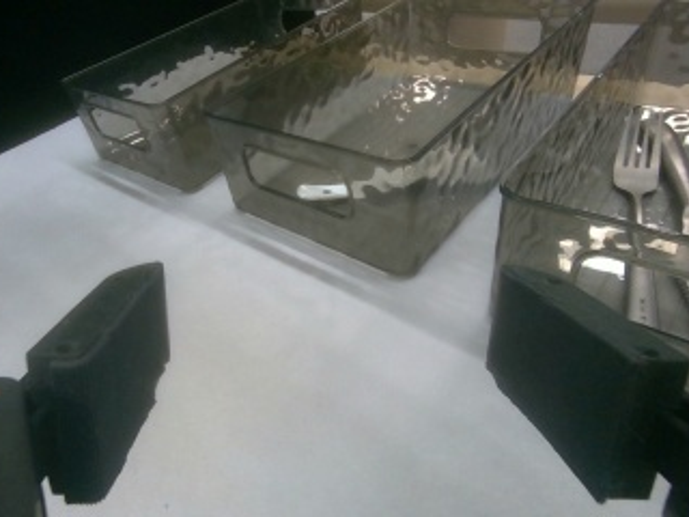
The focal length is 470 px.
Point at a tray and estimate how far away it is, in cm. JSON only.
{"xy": [375, 134], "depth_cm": 39.0}
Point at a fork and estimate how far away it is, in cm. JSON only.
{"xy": [636, 166], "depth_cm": 29.6}
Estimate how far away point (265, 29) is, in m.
0.561
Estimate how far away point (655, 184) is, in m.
0.279
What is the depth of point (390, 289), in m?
0.261
